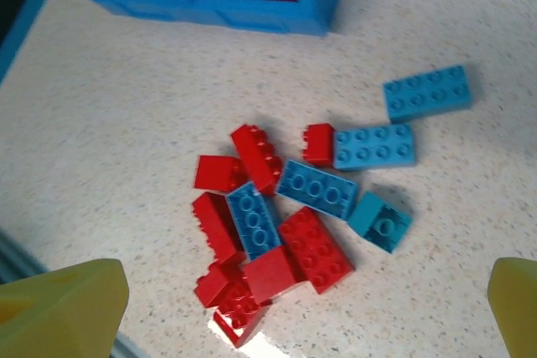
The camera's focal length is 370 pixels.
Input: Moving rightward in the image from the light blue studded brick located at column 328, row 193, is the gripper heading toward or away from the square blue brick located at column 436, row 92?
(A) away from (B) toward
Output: B
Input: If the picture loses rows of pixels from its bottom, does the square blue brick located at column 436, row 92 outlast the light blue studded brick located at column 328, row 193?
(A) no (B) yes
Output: B
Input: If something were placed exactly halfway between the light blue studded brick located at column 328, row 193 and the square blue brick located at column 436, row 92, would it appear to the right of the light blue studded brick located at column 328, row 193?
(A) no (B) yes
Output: B
